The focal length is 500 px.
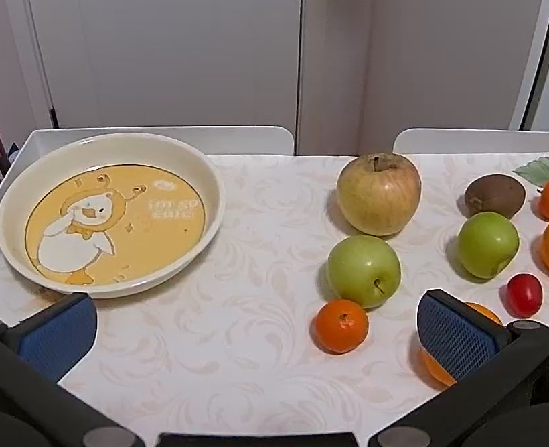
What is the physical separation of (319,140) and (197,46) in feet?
1.618

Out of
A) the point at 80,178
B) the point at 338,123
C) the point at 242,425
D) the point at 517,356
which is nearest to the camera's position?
the point at 517,356

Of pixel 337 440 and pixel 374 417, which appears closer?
pixel 337 440

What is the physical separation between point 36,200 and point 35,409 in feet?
1.371

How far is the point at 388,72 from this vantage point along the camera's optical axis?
45.42 inches

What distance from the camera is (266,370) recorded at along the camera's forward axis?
33.9 centimetres

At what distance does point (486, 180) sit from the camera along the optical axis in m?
0.444

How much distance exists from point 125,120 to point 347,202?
1229mm

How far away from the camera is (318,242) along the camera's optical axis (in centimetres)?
43.0

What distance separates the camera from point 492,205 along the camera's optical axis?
0.429 meters

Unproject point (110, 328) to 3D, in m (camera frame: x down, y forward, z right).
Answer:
(0.080, 0.358, -0.123)

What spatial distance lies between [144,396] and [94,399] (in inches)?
1.40

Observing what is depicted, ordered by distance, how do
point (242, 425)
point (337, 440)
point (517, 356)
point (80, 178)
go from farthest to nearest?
point (80, 178), point (242, 425), point (517, 356), point (337, 440)

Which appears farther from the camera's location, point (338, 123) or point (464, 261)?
point (338, 123)

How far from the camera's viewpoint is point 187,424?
1.005ft

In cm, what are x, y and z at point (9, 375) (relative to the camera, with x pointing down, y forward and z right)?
(2.7, 7.6, -4.6)

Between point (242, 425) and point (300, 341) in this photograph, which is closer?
point (242, 425)

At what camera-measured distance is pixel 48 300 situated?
1.209 feet

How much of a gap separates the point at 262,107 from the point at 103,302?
1.177 metres

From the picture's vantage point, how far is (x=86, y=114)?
57.35 inches

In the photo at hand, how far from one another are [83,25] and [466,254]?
4.105 ft

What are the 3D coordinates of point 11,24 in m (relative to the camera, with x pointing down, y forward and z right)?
(-0.561, 1.210, -0.759)

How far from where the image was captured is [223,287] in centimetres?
39.3
